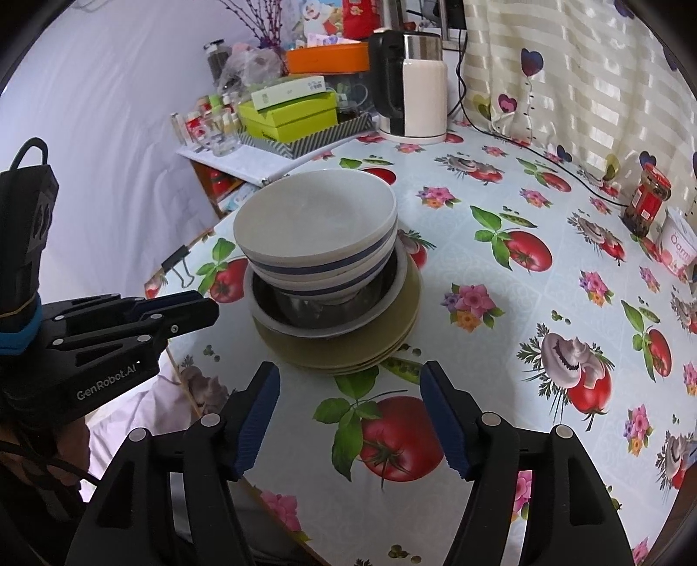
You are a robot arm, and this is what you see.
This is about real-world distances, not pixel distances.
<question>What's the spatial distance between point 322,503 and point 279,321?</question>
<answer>~5.6 in</answer>
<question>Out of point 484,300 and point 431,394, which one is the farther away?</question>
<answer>point 484,300</answer>
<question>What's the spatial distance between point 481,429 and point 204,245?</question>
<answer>~15.4 in</answer>
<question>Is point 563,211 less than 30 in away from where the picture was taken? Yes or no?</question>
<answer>yes</answer>
